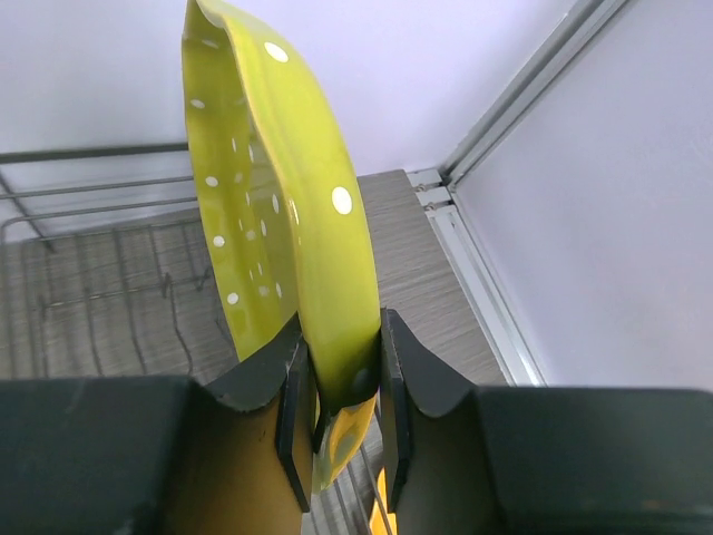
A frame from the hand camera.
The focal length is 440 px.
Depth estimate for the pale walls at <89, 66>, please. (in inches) Around 10.4 in.
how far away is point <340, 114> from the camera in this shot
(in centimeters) Around 41.7 cm.
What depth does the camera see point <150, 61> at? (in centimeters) Around 27.8 cm.
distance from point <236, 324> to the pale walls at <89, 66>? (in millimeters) Around 182 mm.
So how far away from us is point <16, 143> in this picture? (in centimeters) Around 29.4 cm.
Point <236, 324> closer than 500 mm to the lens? Yes.
